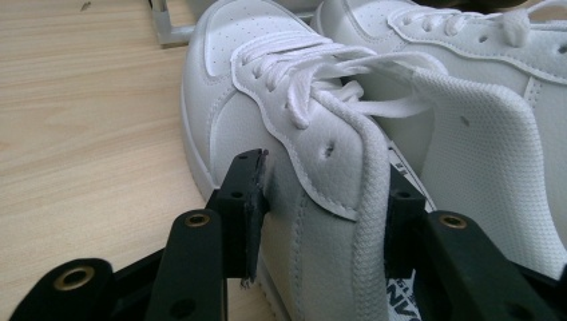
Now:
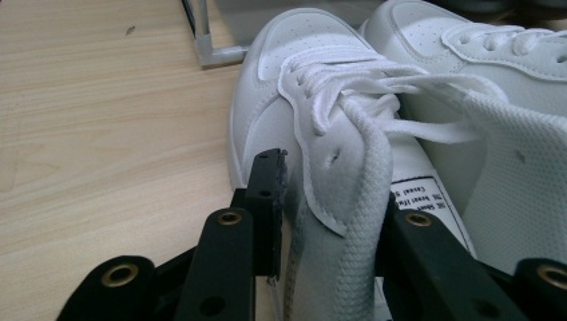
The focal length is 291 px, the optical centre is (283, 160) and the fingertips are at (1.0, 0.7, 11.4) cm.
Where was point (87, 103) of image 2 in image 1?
[40, 80]
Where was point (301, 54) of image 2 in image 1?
[248, 44]
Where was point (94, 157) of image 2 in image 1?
[47, 134]
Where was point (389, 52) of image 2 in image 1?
[340, 34]
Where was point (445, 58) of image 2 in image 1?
[390, 38]
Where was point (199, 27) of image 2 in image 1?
[156, 4]
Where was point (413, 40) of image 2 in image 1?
[363, 21]
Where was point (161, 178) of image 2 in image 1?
[117, 154]
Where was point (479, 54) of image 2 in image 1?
[418, 34]
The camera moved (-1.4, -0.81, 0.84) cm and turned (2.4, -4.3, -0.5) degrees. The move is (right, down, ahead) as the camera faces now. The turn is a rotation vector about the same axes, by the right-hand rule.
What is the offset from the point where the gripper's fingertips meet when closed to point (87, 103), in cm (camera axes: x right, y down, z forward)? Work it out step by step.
Match in image 1: (40, 80)
Lens distortion: small, but there's too little parallax to triangulate reliably
Depth ≈ 21.1 cm
Right of the camera = (x - centre x) · depth / focal length = (87 - 283) · 21.1 / 291 = -14.2 cm
Down from the camera = (y - centre y) · depth / focal length = (103 - 160) · 21.1 / 291 = -4.1 cm
Offset = (right, down, depth) - fingertips = (-14.2, -4.1, 21.1) - (1.0, 0.7, 11.4) = (-15.2, -4.8, 9.7) cm
Between the fingers? no
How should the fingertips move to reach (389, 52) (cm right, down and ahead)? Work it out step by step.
Match in image 1: (340, 34)
Lens distortion: small
Without the rotation = (340, 34) rotated by (-2.4, 4.3, 0.5) degrees = (363, 47)
Shift in x = 363 - 389 = -26 px
Pixels from centre = 363 - 283 = 80 px
Depth = (focal length · move right - pixels from centre · move ahead) / shift = (291 · (-1.4) - 80 · 0.84) / (-26) = (-407.4 - 67.2) / (-26) = -474.6 / (-26) = 18.3 cm
Right of the camera = (x - centre x) · depth / focal length = (389 - 283) · 18.3 / 291 = 6.7 cm
Down from the camera = (y - centre y) · depth / focal length = (52 - 160) · 18.3 / 291 = -6.8 cm
Offset = (right, down, depth) - fingertips = (6.7, -6.8, 18.3) - (1.0, 0.7, 11.4) = (5.7, -7.5, 6.9) cm
Between the fingers? no
